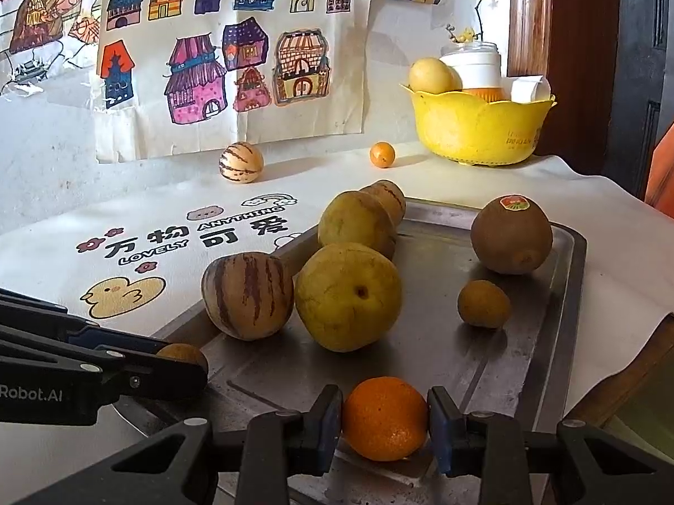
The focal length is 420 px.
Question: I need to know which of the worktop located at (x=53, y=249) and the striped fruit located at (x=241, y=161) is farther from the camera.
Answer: The striped fruit

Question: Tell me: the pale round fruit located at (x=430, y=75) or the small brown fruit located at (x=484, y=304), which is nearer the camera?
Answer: The small brown fruit

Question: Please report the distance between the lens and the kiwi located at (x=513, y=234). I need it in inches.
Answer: About 10.1 inches

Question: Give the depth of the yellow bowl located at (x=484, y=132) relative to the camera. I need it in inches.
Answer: About 18.7 inches

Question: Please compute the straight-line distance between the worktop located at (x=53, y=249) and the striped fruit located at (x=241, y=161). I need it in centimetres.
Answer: About 23.5 centimetres

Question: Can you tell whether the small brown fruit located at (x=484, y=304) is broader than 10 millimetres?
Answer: Yes

